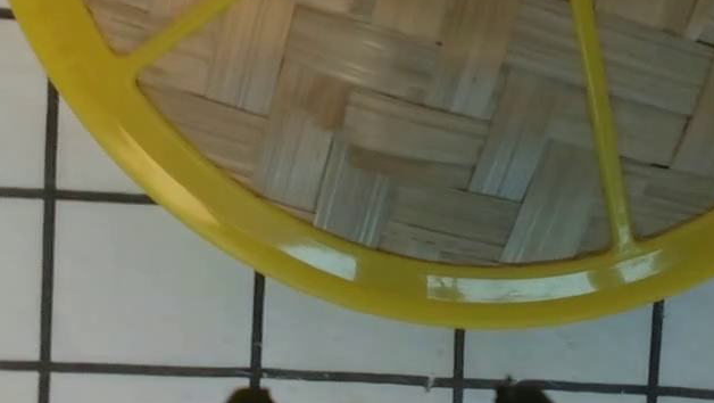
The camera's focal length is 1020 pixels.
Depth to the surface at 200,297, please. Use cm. Approx. 22.9 centimeters.
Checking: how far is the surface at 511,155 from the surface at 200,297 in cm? Approx. 7.6 centimeters.
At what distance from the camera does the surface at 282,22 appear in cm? Approx. 20.1 centimeters.
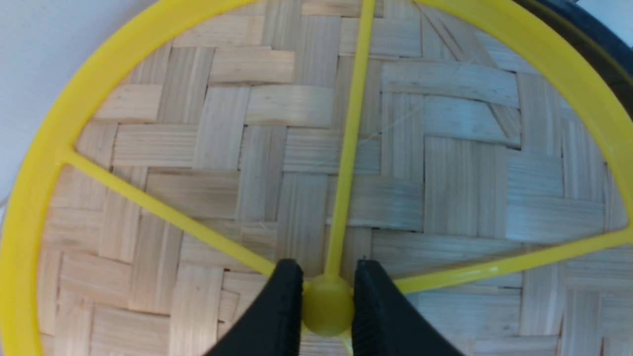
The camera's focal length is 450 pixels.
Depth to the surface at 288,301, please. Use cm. Approx. 9.2 centimeters.
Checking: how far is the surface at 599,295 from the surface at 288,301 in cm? Approx. 9.1 centimeters.
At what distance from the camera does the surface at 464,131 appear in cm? Approx. 12.9 centimeters.
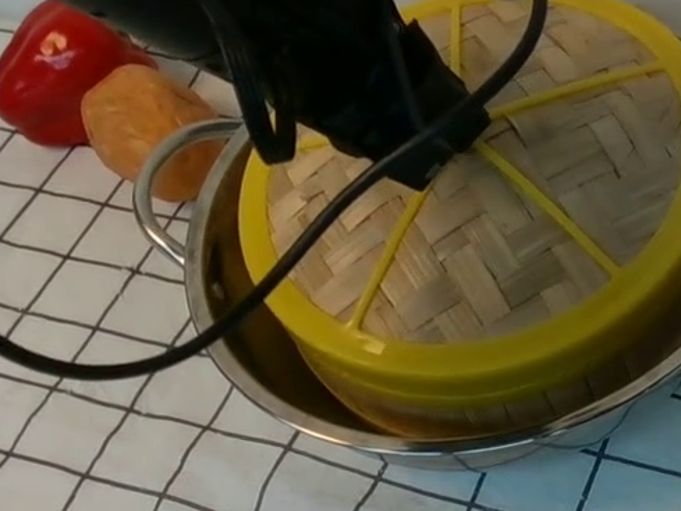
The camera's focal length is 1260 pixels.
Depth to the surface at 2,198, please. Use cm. Approx. 82.5 centimeters.
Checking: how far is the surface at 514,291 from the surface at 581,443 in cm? Approx. 8.1 centimeters.
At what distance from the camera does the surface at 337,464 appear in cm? Approx. 60.9 centimeters.
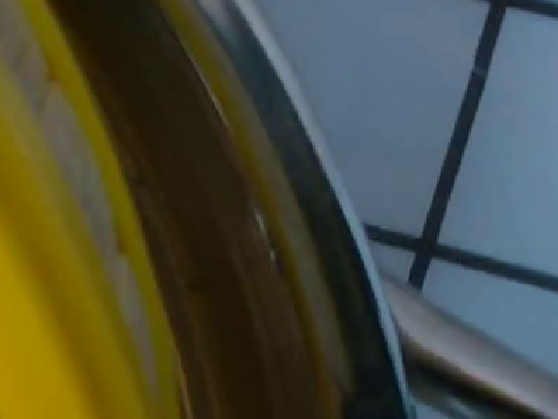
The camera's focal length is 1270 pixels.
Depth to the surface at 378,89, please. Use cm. Approx. 20.0 centimeters.
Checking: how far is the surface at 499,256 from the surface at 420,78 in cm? Approx. 3.0 centimeters.
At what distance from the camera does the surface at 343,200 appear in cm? Approx. 13.2 centimeters.
